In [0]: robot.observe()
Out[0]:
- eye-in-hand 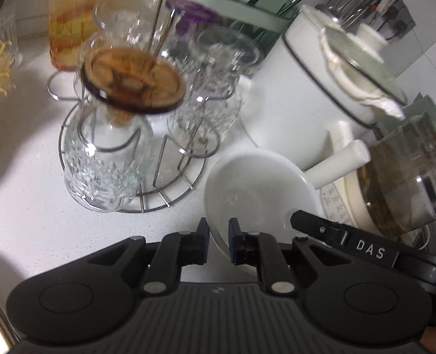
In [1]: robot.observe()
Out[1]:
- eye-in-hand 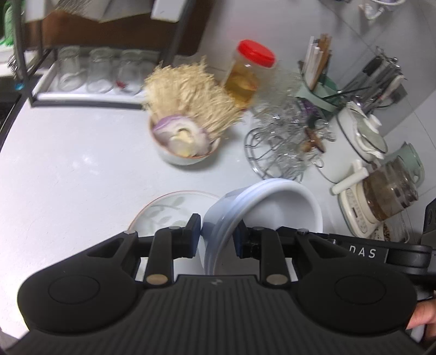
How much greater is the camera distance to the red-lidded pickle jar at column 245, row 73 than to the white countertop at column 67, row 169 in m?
0.157m
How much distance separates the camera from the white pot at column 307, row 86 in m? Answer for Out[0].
0.197m
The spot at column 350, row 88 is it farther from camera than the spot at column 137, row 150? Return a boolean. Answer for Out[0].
true
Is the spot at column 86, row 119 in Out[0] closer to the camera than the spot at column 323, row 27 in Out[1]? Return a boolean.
true
